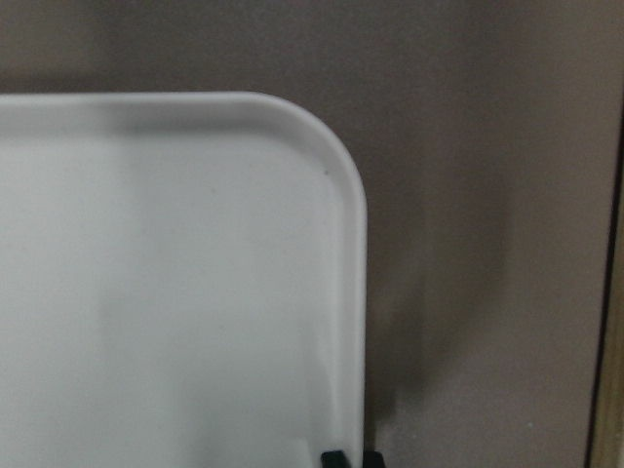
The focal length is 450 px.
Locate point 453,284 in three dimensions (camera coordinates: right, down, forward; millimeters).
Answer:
(46, 17, 148)

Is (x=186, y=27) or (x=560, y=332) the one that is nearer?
(x=186, y=27)

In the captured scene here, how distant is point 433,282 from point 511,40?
0.255ft

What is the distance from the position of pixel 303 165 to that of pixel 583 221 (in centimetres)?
9.2

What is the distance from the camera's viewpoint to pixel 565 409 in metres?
0.158

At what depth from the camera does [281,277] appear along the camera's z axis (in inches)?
5.65

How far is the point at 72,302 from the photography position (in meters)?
0.140

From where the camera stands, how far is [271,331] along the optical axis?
14.6 cm

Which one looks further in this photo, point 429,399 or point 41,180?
point 429,399

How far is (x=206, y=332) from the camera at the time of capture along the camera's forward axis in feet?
0.473

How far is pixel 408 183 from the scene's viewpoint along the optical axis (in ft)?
0.463

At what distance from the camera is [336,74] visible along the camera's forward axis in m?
0.134

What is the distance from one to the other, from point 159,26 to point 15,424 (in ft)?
0.434

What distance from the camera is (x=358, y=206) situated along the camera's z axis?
140mm

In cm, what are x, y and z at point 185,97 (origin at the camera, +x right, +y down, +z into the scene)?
(-3.7, -3.9, 13.2)

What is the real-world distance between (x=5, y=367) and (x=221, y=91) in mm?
110

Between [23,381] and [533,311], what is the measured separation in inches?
6.58

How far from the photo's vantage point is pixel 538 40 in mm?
136

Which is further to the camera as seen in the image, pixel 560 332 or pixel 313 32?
pixel 560 332

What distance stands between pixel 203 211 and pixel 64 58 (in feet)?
0.191

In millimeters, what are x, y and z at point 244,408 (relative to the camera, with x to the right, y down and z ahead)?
(-23, 58, 149)
